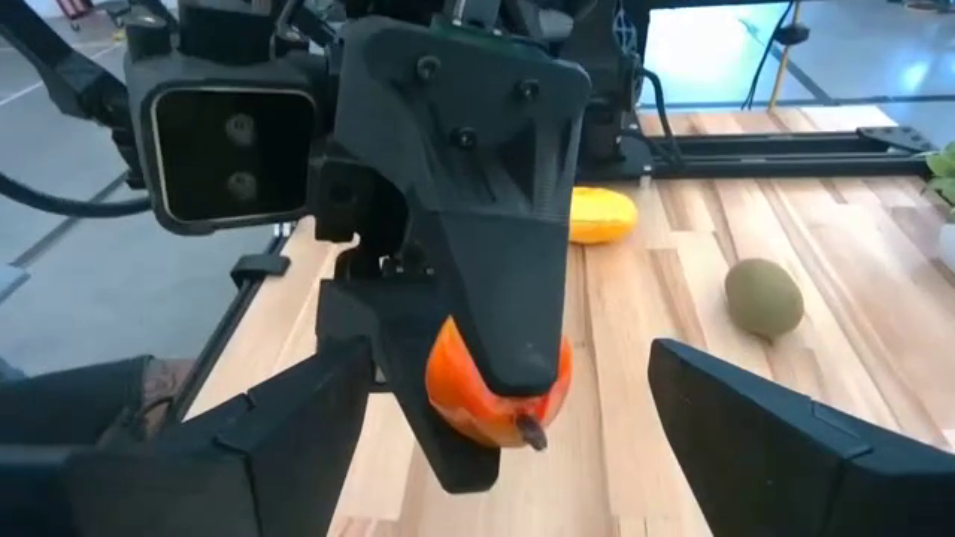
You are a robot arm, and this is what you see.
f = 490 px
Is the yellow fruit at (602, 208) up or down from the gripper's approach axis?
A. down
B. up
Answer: A
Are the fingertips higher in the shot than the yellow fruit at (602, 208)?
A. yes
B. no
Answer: B
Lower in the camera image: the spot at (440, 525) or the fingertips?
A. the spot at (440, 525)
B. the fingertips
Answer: A
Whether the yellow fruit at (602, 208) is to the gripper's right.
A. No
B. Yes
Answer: B
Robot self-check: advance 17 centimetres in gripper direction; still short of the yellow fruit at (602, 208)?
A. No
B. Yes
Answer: B
